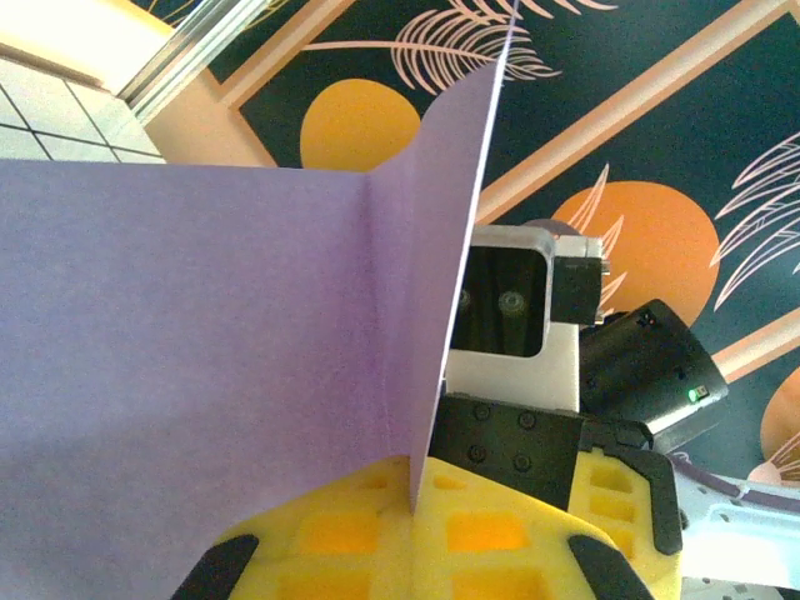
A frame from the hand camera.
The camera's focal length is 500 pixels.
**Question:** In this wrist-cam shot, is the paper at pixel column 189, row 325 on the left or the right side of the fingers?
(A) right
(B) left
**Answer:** B

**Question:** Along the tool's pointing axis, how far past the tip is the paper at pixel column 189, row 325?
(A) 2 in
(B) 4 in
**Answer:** A

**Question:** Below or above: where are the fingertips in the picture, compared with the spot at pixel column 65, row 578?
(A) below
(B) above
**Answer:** B

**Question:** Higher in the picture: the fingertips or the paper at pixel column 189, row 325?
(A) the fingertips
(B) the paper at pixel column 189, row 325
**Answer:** B

